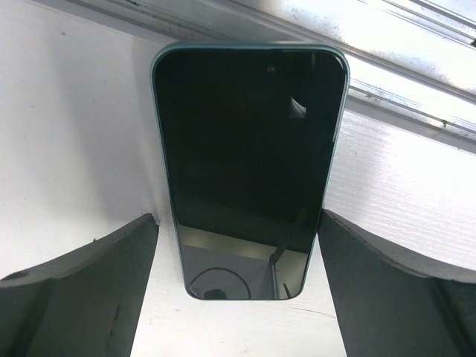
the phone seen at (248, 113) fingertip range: 6.2 centimetres
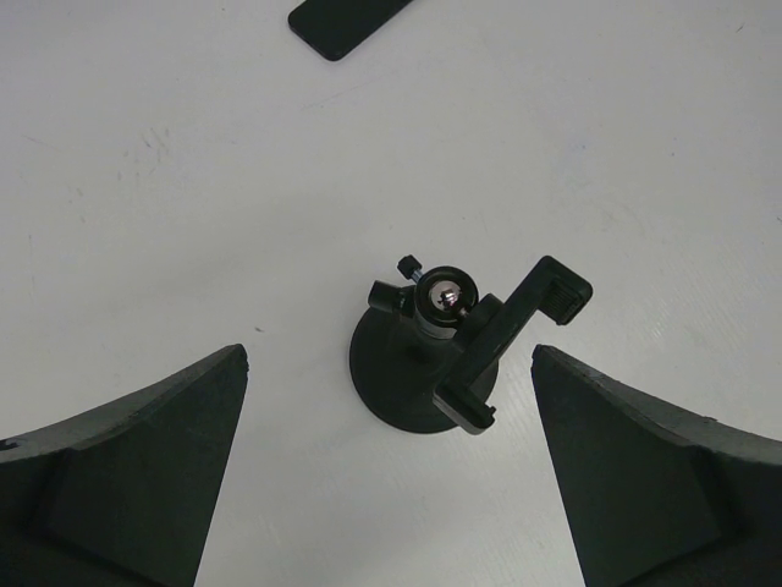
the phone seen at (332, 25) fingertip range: 41.5 centimetres
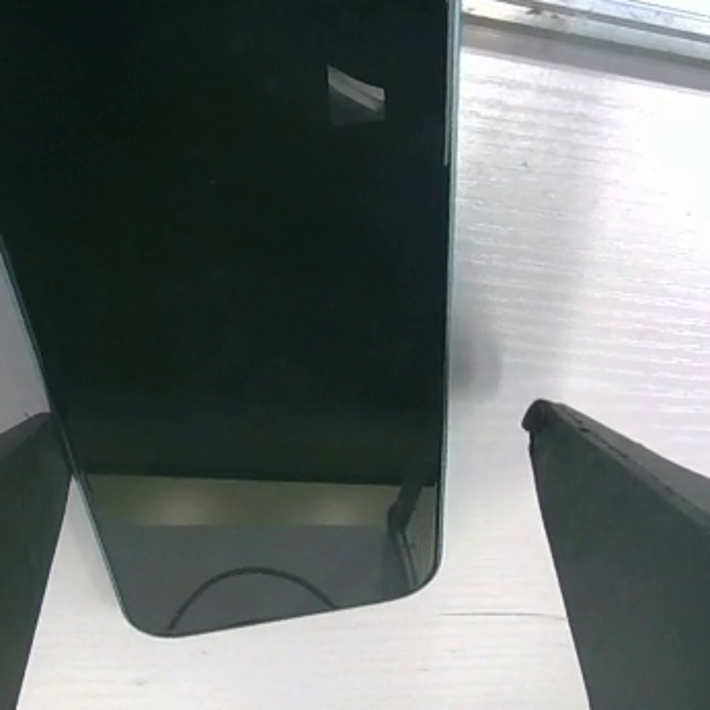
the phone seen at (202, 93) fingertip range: 6.5 centimetres
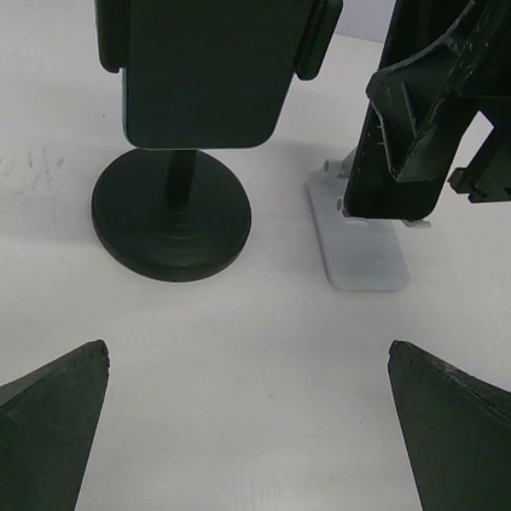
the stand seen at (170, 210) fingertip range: 19.2 centimetres
